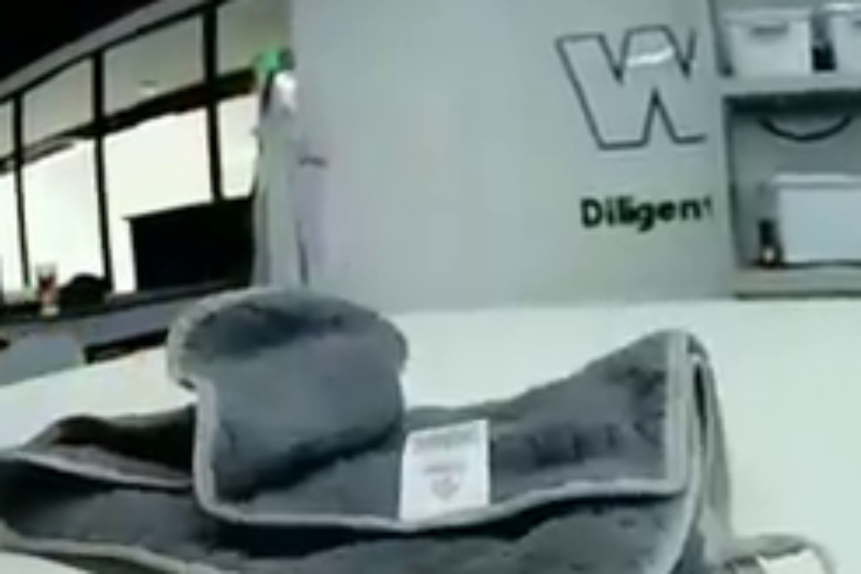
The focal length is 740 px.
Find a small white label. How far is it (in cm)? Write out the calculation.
Position in the image: (446, 470)
Edges: (400, 472), (488, 472)
Apparent size = 488 - 400 = 88 px
Physical size ≈ 3.1 cm
Depth = focal length * physical size / apparent size = 740 * 3.1 / 88 = 26.1 cm
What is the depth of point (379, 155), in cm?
284.8
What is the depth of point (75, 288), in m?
2.562
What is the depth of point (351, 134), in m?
2.863
